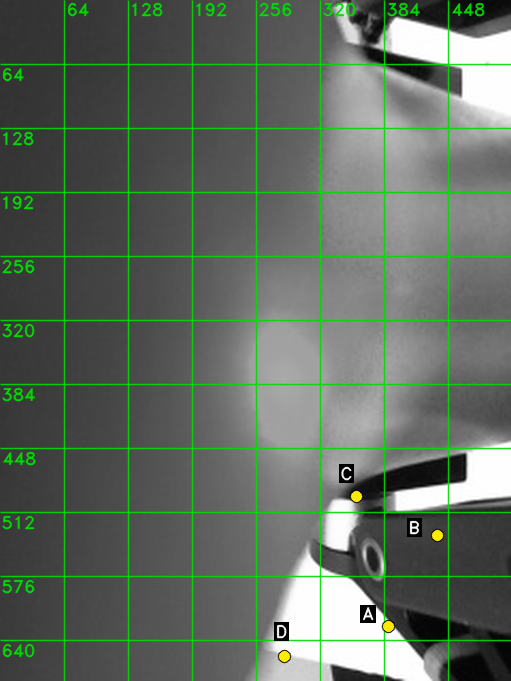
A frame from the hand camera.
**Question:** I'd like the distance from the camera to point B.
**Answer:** 5.5 centimetres

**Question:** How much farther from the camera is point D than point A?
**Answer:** 96.3 centimetres

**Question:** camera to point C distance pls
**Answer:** 7.9 centimetres

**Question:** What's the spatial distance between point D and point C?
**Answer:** 129.6 centimetres

